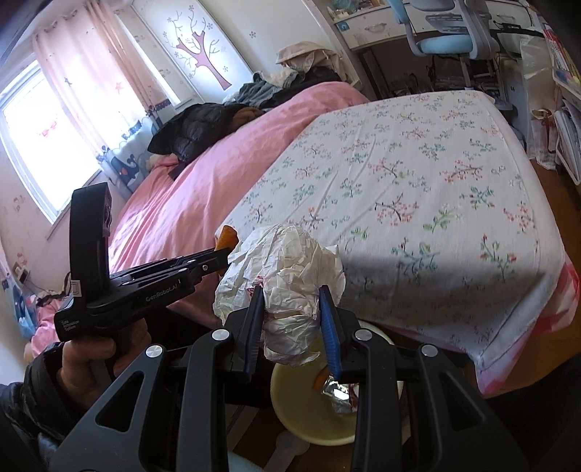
Looking through the camera, the crumpled white paper wrapper at column 287, row 275 is about 4.5 inches away.
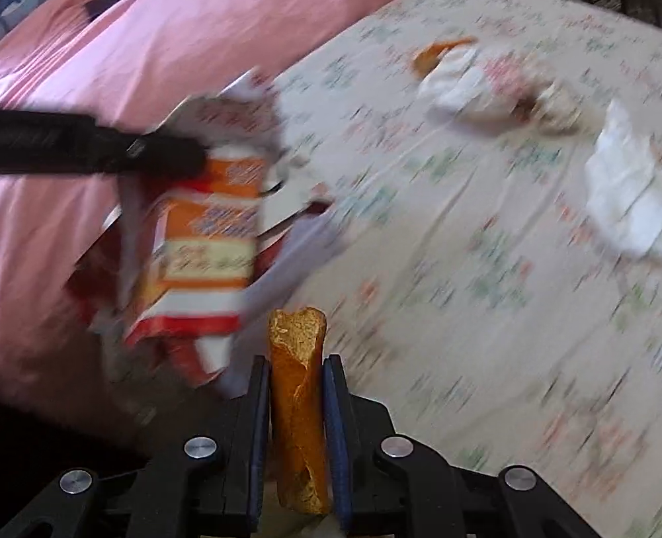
Looking through the camera, the surface at column 214, row 445 is about 2.9 inches away.
